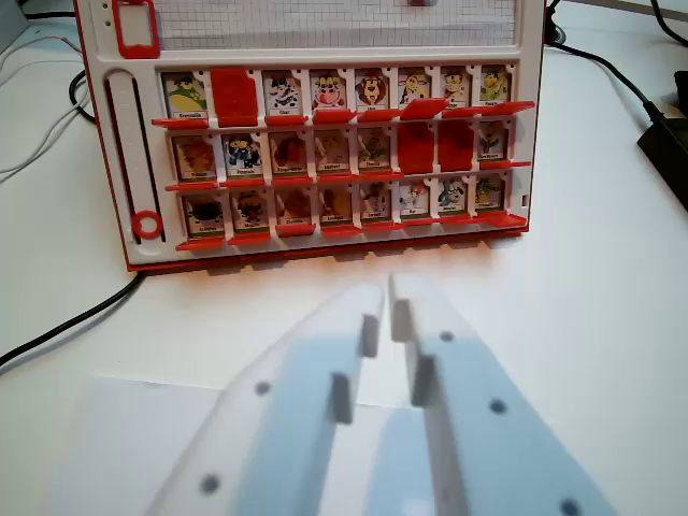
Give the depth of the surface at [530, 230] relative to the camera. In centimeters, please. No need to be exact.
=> 31
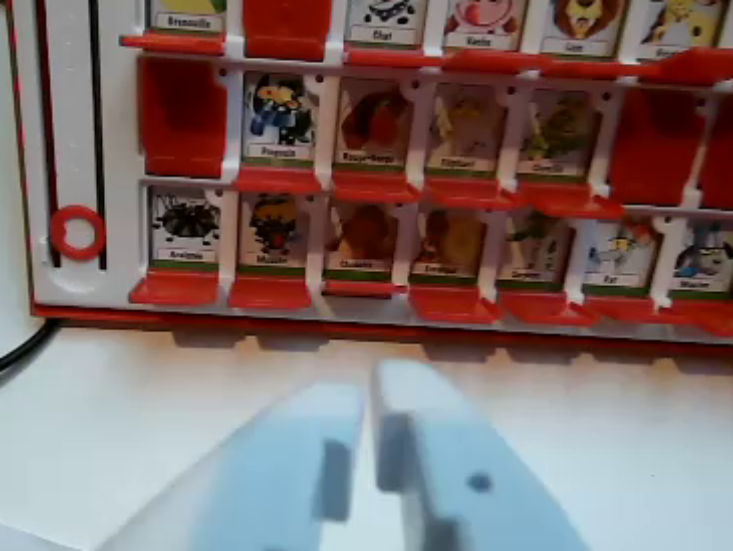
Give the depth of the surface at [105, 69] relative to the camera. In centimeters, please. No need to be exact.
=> 22
